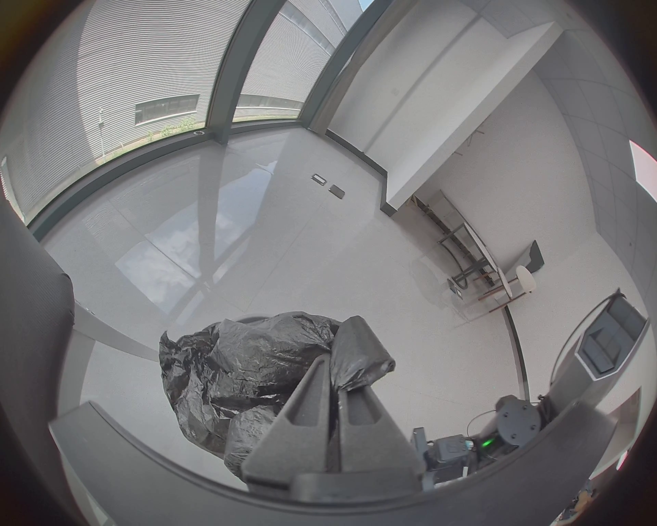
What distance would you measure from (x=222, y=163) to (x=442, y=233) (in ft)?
9.62

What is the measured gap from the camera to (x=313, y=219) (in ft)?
3.19

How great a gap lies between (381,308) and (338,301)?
263mm

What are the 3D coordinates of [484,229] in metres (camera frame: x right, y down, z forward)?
(2.518, -0.555, 2.248)

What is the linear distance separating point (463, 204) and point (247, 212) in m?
2.87

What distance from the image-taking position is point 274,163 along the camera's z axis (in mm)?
1096

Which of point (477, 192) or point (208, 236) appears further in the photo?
point (477, 192)

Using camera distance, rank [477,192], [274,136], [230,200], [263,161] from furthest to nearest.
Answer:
[477,192] → [274,136] → [263,161] → [230,200]

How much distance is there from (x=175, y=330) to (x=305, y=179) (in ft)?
3.76

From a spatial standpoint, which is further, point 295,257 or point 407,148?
point 407,148

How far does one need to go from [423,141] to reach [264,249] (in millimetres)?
1986

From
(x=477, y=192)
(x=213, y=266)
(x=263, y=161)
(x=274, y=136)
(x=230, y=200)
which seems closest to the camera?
(x=213, y=266)

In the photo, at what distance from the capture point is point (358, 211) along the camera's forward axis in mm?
1315

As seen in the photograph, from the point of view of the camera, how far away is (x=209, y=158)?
802 millimetres

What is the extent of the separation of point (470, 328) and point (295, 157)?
2.21 metres

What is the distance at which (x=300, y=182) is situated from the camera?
1.12m

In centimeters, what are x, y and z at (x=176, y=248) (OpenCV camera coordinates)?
(-53.4, -5.4, 50.0)

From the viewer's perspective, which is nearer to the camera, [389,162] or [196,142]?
[196,142]

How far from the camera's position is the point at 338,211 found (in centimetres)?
115.1

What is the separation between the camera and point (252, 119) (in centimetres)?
119.2

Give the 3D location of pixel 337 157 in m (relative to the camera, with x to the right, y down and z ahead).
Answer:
(0.097, -1.216, 1.826)

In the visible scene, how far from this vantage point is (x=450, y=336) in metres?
1.09

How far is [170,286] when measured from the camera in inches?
17.13
